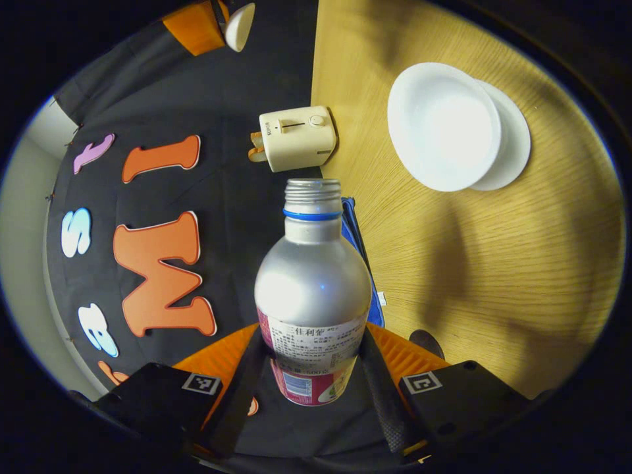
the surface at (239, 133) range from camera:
486mm.
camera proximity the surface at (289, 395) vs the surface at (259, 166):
The surface at (289, 395).
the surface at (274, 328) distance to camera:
92mm.
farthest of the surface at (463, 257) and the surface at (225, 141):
The surface at (225, 141).
